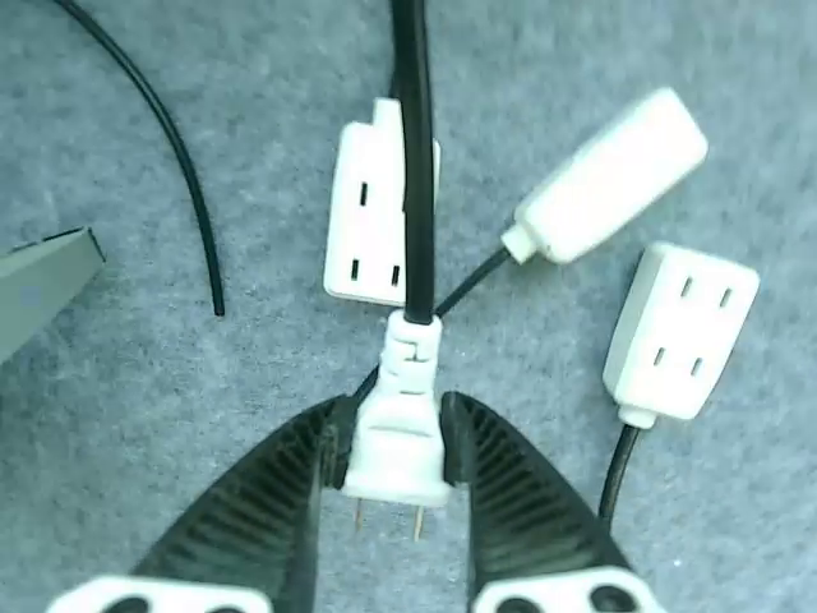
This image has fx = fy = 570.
Sliding the tilted oblong white connector straight sideways out of the frame, which way is the longer trip, right or left?
Left
To slide the outlet socket away from the tilted oblong white connector, which way do I push it, right or left, from the camera's view?
Left
Which of the white two-prong plug or the outlet socket would a wiper moving downward from the image's top border reach sooner?
The outlet socket
With scissors working down from the picture's top, which of the outlet socket or the white two-prong plug do they reach first?
The outlet socket
